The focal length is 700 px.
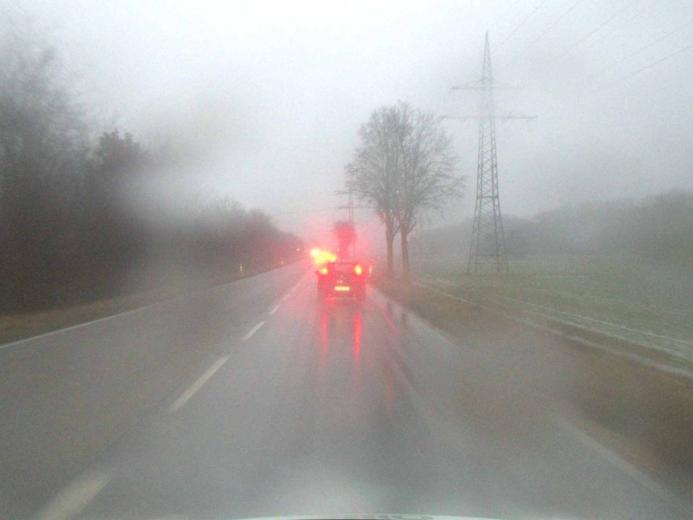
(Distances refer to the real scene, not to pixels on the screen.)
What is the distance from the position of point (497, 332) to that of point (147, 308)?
36.9ft

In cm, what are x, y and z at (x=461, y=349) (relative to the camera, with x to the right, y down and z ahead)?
(205, 152, 1247)

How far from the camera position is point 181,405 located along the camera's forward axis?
23.7ft

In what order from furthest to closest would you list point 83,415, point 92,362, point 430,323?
point 430,323
point 92,362
point 83,415

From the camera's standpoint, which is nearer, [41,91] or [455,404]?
[455,404]

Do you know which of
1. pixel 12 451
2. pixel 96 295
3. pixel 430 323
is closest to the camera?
pixel 12 451

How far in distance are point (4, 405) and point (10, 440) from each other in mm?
1514

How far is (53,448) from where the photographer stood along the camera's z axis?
566 cm

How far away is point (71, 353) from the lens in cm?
1123

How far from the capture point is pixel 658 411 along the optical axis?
7070mm

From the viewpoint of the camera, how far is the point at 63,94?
2515 centimetres

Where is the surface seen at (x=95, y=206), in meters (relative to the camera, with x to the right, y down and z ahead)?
(-11.53, -2.35, 32.11)

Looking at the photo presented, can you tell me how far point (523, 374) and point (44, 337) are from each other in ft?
29.4

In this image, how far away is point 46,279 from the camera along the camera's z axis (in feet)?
79.2

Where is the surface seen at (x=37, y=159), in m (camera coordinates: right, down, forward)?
(-11.14, -3.44, 25.11)

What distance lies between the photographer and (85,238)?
27956 mm

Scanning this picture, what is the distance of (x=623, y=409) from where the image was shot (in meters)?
7.11

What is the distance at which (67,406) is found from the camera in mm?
7168

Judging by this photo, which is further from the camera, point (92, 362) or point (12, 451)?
point (92, 362)

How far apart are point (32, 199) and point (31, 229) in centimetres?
106

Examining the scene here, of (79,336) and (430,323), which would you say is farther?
(430,323)

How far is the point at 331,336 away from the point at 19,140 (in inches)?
486

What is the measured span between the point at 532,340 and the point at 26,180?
65.3ft
